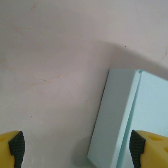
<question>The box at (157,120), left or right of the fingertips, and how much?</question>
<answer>8.4 cm right</answer>
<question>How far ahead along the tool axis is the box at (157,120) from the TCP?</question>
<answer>6.4 cm</answer>
